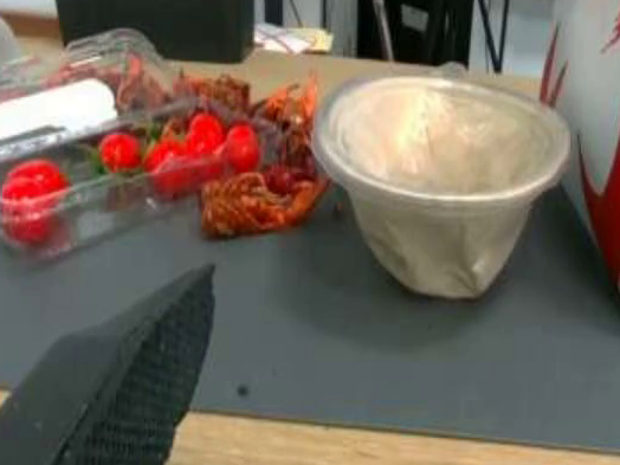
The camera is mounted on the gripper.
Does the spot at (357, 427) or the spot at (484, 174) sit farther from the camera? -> spot at (484, 174)
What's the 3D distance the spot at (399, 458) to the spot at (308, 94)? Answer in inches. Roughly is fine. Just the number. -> 15
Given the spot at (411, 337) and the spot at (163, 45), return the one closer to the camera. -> spot at (411, 337)
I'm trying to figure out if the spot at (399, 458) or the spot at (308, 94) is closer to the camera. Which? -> spot at (399, 458)
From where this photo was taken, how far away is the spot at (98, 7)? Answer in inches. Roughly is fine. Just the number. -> 31
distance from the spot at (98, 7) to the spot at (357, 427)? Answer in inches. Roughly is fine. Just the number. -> 26
